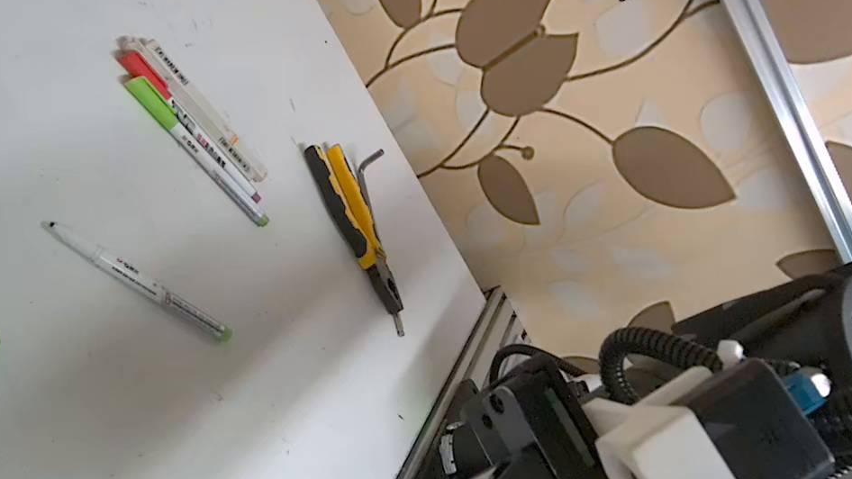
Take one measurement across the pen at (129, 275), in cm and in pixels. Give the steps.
Actual size ≈ 13.3 cm
Edge pixels: (43, 224), (230, 336)
Size in pixels = √((230 − 43)² + (336 − 224)²) = 218 px
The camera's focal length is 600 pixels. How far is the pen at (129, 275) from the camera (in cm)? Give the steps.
Depth = focal length × actual size / size in pixels = 600 × 13.3 / 218 = 36.6 cm
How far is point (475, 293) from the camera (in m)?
0.789
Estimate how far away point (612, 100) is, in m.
0.735
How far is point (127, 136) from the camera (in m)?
0.428
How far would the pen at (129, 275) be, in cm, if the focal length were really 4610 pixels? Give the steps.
Depth = focal length × actual size / size in pixels = 4610 × 13.3 / 218 = 281.3 cm
